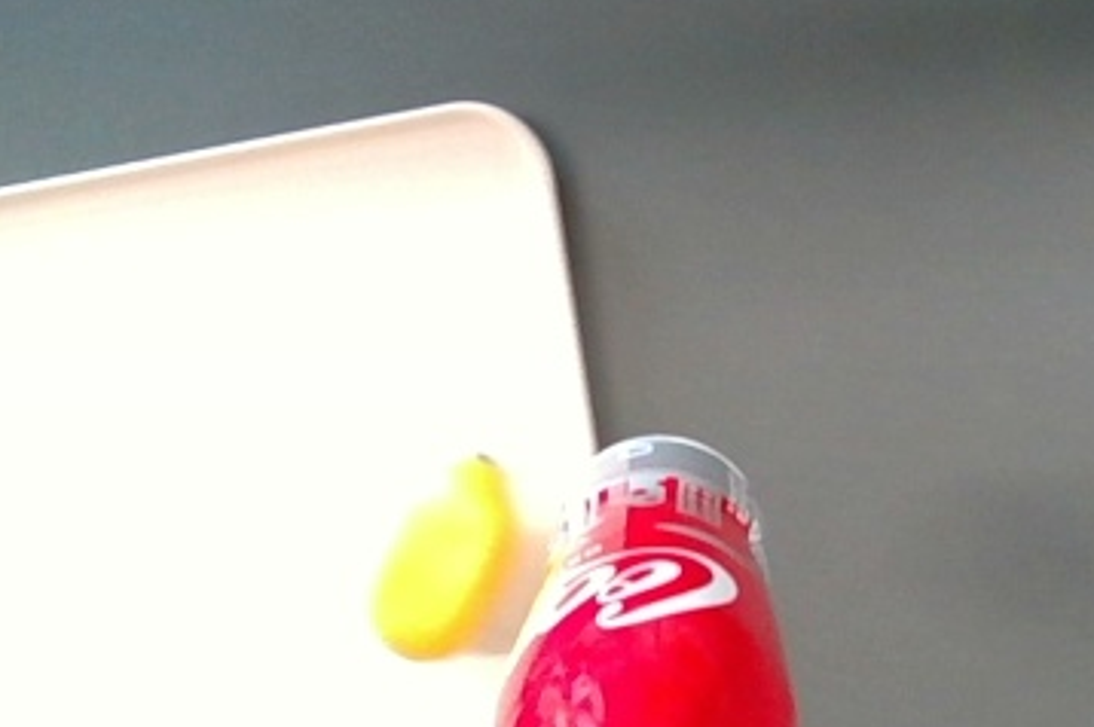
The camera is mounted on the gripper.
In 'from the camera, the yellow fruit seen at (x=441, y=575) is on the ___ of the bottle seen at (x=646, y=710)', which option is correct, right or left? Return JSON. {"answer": "left"}
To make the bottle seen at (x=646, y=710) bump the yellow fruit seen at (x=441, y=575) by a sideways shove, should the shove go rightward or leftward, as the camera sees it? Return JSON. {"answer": "leftward"}
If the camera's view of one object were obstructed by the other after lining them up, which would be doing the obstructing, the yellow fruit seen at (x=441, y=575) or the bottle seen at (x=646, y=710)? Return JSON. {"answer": "the bottle"}
